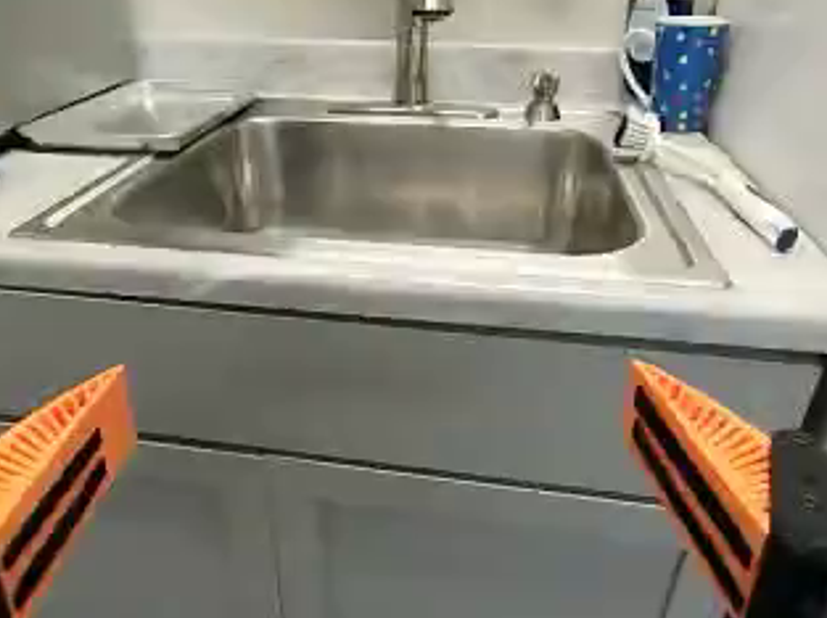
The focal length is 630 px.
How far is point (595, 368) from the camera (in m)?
0.50
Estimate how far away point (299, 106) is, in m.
1.01
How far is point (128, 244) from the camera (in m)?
0.57
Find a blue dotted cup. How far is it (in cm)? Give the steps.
Location: (685, 43)
Opposite edges: (690, 17), (690, 130)
Apparent size = 130 - 17 = 113 px
Actual size: about 14.4 cm
Depth = focal length * actual size / apparent size = 630 * 14.4 / 113 = 80.3 cm
